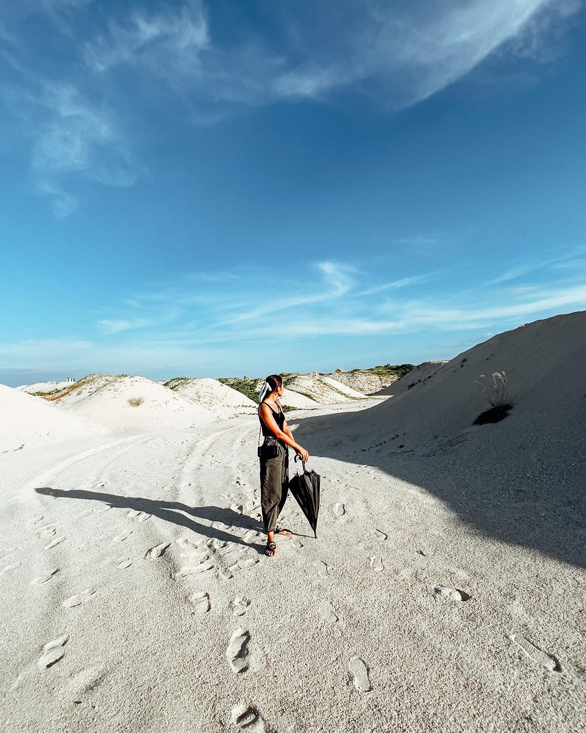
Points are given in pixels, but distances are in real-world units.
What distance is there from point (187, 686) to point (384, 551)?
6.79 ft

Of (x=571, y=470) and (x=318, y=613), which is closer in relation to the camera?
(x=318, y=613)

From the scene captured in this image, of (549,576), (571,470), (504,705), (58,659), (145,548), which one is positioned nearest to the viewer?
(504,705)

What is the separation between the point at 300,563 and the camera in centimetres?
339

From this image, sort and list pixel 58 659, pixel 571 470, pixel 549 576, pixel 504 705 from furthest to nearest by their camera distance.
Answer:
pixel 571 470 → pixel 549 576 → pixel 58 659 → pixel 504 705

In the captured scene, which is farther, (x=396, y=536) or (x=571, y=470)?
(x=571, y=470)

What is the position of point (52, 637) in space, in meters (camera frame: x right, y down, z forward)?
(-1.67, 1.88, 2.53)

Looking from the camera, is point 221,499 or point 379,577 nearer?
point 379,577

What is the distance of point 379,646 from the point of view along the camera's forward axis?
2303mm

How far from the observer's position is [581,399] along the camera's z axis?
6660 millimetres

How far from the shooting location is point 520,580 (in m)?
2.91

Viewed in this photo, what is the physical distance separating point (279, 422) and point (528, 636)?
100 inches

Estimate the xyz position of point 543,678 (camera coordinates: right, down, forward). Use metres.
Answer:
(1.39, 1.73, 2.03)

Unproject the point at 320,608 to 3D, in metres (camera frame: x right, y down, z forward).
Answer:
(0.20, 1.80, 2.71)

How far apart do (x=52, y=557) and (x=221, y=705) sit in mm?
2774

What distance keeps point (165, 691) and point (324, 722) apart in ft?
2.97

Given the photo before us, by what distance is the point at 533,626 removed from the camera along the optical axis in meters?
2.41

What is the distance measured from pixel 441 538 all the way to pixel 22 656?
140 inches

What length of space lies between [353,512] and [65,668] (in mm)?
3122

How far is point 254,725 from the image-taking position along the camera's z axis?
184 cm

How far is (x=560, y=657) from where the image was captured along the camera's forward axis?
2154mm

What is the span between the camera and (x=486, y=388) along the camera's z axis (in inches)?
360

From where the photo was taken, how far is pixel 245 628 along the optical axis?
2539 millimetres
